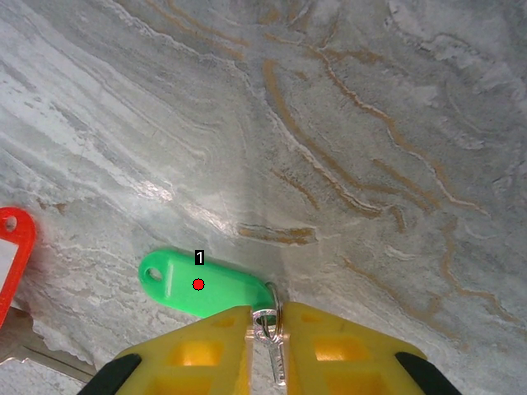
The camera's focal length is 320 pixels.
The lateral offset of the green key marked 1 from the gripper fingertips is 24 millimetres to the left.
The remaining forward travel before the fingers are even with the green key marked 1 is 17 millimetres.
